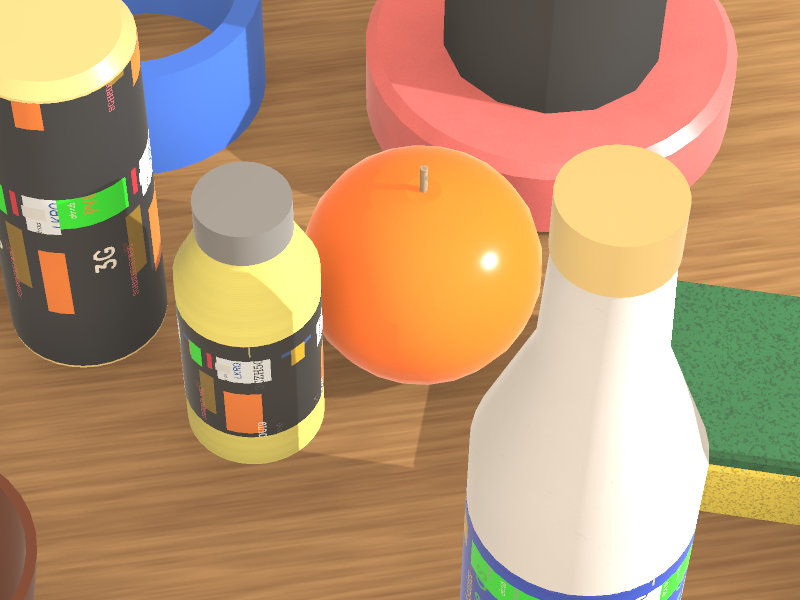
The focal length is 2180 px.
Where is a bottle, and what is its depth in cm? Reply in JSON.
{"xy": [249, 317], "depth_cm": 65.2}
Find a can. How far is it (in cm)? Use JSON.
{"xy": [77, 183], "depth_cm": 65.9}
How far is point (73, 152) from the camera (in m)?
0.649
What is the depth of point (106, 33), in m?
0.643
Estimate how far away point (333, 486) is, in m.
0.703
